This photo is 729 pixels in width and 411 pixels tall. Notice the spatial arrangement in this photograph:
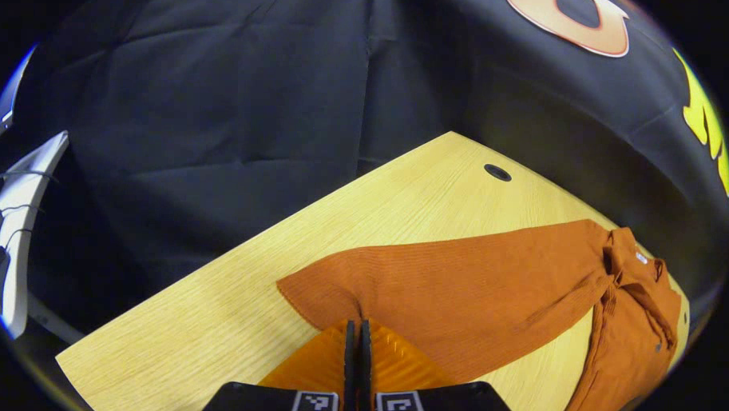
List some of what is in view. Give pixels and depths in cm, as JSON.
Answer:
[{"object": "extended sleeve", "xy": [445, 278], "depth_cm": 20.4}]

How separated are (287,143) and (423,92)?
33.3cm

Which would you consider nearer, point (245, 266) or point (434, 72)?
point (245, 266)

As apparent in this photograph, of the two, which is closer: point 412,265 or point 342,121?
point 412,265

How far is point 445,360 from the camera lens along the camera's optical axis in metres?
0.14

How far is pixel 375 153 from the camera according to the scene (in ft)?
2.08

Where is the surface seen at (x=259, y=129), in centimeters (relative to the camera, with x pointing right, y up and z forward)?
(-22.4, 18.8, 49.1)

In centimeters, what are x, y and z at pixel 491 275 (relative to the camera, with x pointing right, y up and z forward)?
(12.1, -7.4, 21.3)

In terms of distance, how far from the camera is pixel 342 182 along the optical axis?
657 mm

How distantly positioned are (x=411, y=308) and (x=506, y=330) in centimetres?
8.9

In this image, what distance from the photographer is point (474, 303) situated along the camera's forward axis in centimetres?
18.5

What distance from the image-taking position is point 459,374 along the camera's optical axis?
132mm

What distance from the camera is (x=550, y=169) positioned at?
1.444ft

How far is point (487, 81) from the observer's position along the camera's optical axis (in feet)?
1.37

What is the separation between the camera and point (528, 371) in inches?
5.24

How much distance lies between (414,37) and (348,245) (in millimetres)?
522

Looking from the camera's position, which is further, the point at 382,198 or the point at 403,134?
the point at 403,134

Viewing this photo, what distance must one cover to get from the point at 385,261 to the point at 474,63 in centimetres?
47.8
